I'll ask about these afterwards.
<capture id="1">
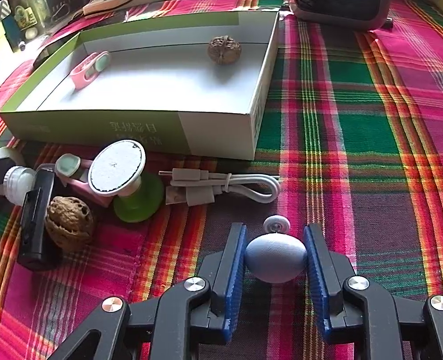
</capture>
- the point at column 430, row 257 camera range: 0.10 m
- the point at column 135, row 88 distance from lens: 0.22 m
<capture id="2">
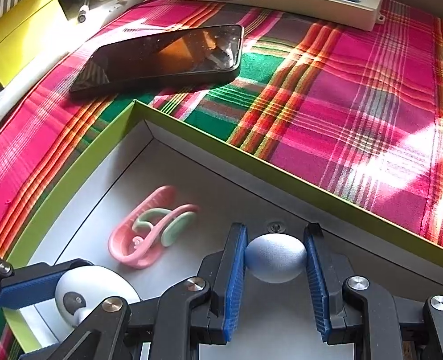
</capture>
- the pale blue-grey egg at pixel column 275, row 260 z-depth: 0.10 m
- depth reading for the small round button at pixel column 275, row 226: 0.13 m
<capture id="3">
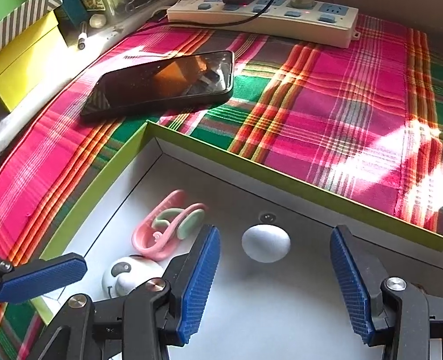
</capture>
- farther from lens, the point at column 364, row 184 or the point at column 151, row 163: The point at column 151, row 163
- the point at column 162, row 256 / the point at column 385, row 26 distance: 0.37 m
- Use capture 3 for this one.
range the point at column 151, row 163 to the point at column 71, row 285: 0.11 m
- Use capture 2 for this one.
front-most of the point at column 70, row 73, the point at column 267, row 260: The point at column 267, row 260
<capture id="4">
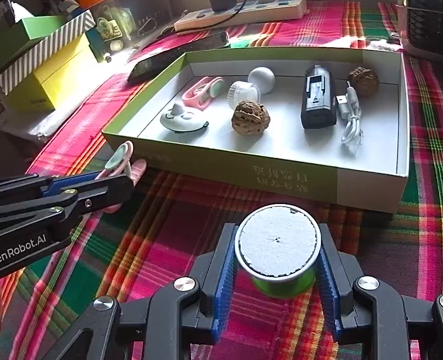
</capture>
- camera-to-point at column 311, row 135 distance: 0.20 m
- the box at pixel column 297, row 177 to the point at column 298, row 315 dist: 0.08 m
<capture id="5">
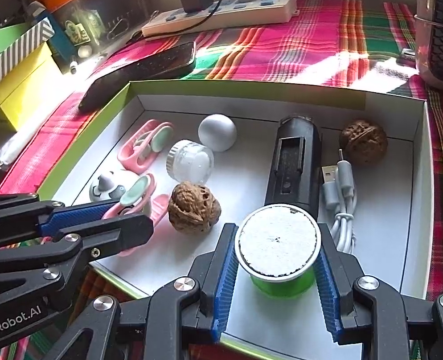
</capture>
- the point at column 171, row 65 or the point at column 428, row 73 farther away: The point at column 171, row 65
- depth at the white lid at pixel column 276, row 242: 0.10 m
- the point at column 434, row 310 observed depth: 0.06 m
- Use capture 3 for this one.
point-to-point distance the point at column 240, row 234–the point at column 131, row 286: 0.07 m
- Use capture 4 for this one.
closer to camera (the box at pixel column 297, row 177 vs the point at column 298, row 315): The point at column 298, row 315
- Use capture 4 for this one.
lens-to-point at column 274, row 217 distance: 0.11 m
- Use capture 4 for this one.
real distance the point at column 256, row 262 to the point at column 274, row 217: 0.02 m
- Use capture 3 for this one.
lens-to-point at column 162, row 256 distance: 0.16 m
